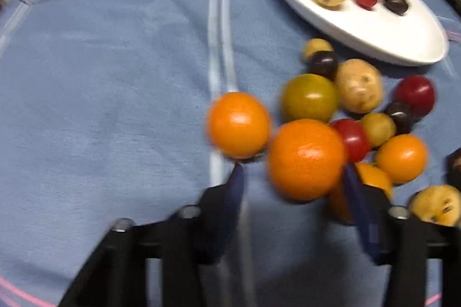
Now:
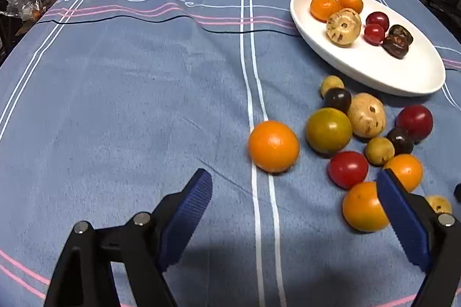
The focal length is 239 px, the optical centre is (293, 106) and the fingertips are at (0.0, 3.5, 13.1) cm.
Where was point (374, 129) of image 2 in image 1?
[368, 103]
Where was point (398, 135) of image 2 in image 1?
[397, 110]
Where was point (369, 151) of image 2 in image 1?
[363, 129]
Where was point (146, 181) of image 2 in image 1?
[92, 170]
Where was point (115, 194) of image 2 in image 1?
[61, 187]
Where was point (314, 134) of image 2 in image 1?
[288, 105]
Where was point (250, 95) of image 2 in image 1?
[216, 62]
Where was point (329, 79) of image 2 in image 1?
[314, 42]
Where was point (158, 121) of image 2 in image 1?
[109, 98]
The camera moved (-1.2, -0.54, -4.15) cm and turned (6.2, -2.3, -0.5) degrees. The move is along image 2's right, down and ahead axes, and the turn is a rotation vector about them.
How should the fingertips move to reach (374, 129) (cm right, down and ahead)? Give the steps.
In image 1: (368, 103)
Lens distortion: small
With the camera's turn undone = (368, 103) rotated by (-6.2, 2.3, 0.5) degrees = (379, 130)
Parallax in x = 379 - 374 = 5 px, too small to triangulate
Depth by eye ≈ 20.9 cm
Right of the camera ≈ 7.5 cm
Down from the camera ≈ 2.1 cm
From the fingertips = (right, down, depth) - fingertips = (7.5, 2.1, 20.9) - (0.0, 3.5, 13.1) = (7.5, -1.4, 7.8) cm
Between the fingers? no
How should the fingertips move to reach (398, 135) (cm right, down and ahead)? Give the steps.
In image 1: (397, 110)
Lens distortion: too large to triangulate
Depth by eye ≈ 21.6 cm
Right of the camera ≈ 10.4 cm
Down from the camera ≈ 2.8 cm
From the fingertips = (right, down, depth) - fingertips = (10.4, 2.8, 21.6) - (0.0, 3.5, 13.1) = (10.4, -0.7, 8.5) cm
Between the fingers? no
